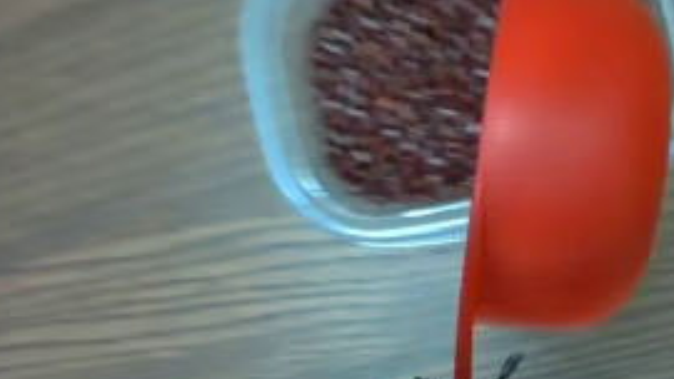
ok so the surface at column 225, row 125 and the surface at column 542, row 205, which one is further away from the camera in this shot That's the surface at column 225, row 125.
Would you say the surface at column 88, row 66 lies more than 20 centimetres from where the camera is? yes
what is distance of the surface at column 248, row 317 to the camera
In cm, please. I'd say 37.7 centimetres.
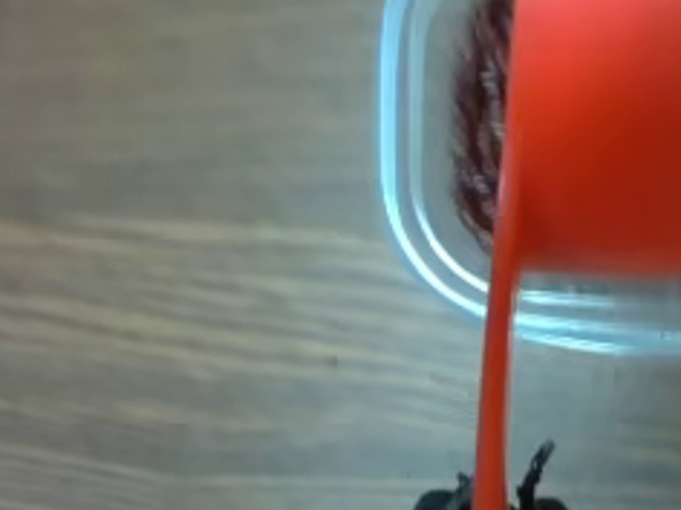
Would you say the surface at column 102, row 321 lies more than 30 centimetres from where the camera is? yes
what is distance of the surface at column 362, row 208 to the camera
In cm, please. I'd say 32.3 centimetres.
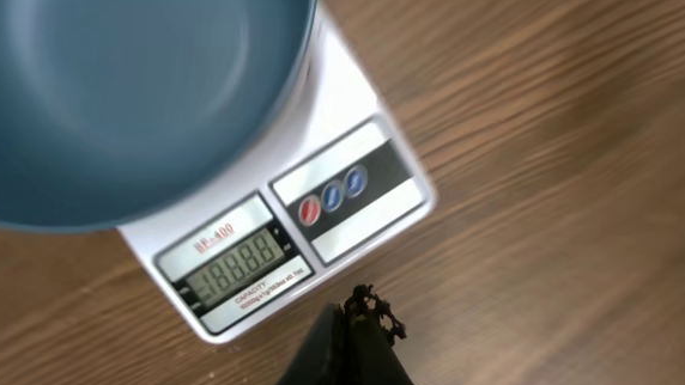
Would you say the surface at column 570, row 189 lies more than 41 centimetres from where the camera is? no
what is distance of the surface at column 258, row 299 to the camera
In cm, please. I'd say 21.4 centimetres.
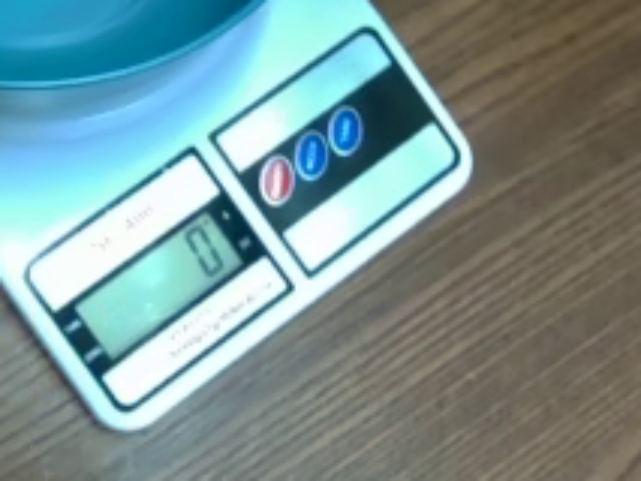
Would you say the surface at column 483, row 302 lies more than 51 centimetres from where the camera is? no
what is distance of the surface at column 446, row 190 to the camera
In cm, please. I'd say 33.6 centimetres.
